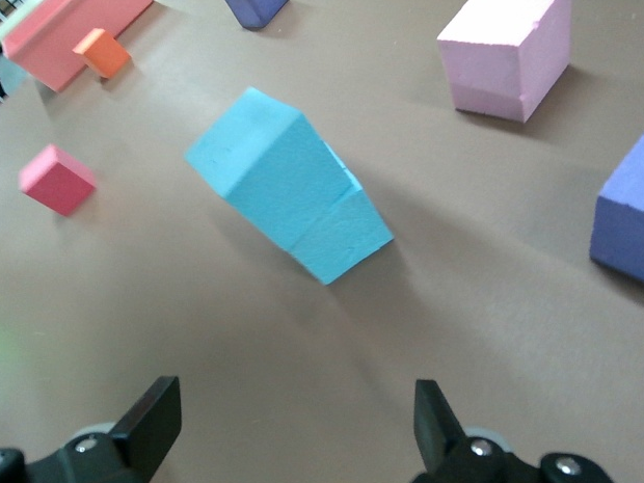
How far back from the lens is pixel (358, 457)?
~22.2 cm

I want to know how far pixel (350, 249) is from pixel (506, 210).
~10.4 cm

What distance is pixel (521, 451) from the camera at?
~18.9 cm

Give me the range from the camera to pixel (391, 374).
~23.7 cm

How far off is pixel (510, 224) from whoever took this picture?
~24.8 cm

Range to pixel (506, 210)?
~25.5 cm

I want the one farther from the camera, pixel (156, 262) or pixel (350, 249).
Pixel (156, 262)

